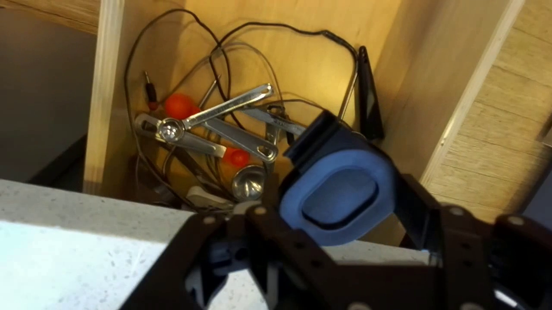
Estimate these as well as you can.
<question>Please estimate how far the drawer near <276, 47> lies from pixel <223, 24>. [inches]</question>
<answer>2.0 inches</answer>
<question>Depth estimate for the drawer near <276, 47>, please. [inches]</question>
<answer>11.4 inches</answer>
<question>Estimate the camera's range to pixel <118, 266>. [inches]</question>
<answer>6.9 inches</answer>
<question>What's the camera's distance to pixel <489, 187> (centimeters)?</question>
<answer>138.9 centimeters</answer>
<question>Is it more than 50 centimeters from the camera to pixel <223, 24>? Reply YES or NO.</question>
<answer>NO</answer>
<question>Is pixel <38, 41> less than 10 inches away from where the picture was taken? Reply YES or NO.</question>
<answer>NO</answer>
